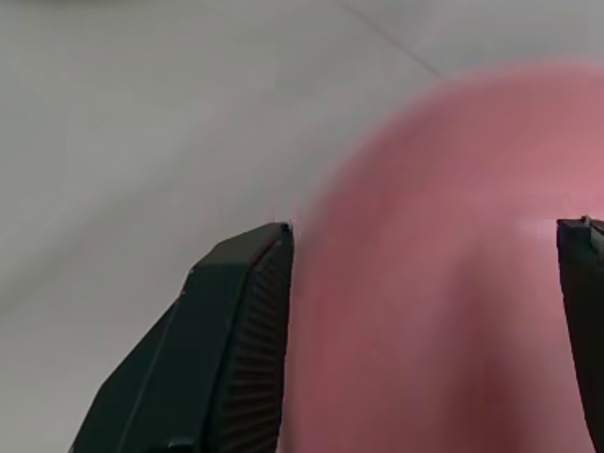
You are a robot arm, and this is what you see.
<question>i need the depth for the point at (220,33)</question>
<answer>around 0.207m</answer>
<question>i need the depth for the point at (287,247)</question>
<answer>around 0.096m</answer>
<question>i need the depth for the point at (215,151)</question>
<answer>around 0.187m</answer>
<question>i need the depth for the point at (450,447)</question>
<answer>around 0.123m</answer>
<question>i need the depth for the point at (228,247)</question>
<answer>around 0.087m</answer>
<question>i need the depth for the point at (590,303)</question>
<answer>around 0.084m</answer>
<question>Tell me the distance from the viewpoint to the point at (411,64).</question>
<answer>around 0.213m</answer>
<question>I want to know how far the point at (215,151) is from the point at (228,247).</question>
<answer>around 0.105m</answer>
